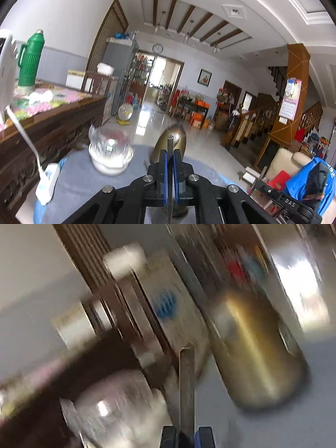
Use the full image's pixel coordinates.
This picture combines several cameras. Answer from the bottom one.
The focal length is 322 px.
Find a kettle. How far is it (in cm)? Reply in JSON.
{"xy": [253, 353], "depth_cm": 50.0}
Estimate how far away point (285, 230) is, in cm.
431.7
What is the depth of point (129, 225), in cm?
280.8
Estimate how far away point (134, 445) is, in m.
0.506
